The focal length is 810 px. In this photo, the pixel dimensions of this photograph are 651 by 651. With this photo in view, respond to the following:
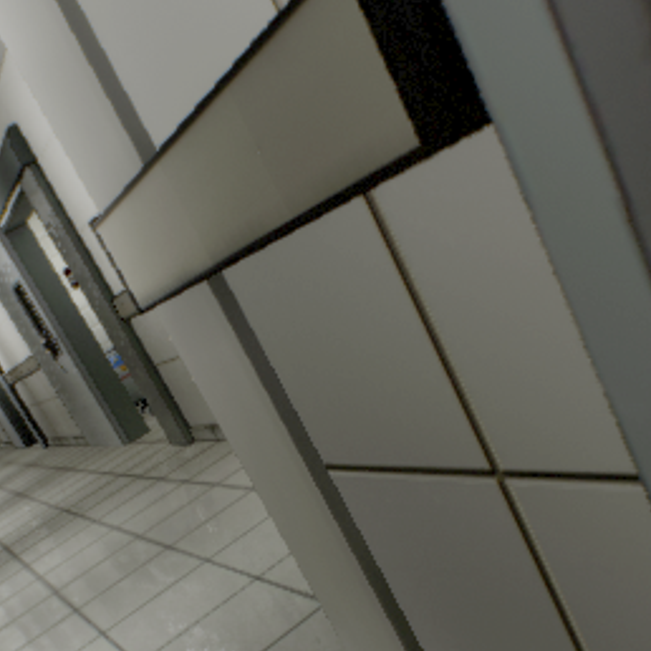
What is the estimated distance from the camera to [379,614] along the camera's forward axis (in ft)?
4.52

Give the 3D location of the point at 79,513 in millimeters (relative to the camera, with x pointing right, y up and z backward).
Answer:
(-1712, -1310, -5347)

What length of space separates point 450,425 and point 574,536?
0.19m

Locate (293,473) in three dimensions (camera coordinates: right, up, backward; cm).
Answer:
(-6, -26, -138)

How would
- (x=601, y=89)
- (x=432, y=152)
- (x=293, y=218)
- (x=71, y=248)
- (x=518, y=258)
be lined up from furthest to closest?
(x=71, y=248)
(x=293, y=218)
(x=518, y=258)
(x=432, y=152)
(x=601, y=89)

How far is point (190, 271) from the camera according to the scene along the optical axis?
1252 mm

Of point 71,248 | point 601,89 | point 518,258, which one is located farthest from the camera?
point 71,248

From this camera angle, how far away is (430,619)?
1.29 m

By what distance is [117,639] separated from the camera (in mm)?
2741

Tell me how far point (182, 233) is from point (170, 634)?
5.96 ft

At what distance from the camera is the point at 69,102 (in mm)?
1369

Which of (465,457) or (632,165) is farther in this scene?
(465,457)

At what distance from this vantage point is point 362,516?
4.30ft

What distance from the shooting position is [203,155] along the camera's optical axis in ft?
3.47

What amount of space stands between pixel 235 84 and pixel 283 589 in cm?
191

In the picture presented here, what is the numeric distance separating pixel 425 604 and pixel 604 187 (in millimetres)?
837

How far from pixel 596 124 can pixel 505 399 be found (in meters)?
0.33

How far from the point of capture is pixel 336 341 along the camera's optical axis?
3.67ft

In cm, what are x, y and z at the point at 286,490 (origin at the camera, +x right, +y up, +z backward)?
(-7, -31, -144)

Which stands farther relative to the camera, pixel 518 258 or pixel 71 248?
pixel 71 248

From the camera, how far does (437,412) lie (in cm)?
101

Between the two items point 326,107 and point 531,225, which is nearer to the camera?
point 531,225

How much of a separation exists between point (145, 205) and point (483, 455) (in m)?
0.64
